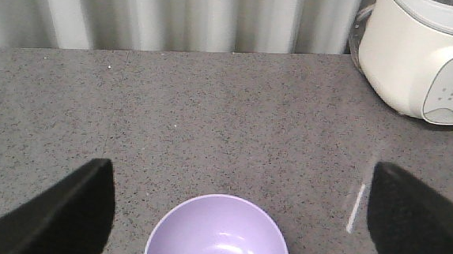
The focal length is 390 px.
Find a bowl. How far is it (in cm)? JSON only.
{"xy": [216, 247], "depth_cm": 41.4}
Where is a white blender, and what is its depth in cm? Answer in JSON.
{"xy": [440, 33], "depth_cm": 51.5}
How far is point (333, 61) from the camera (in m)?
0.74
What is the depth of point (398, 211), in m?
0.10
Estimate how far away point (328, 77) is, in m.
0.70
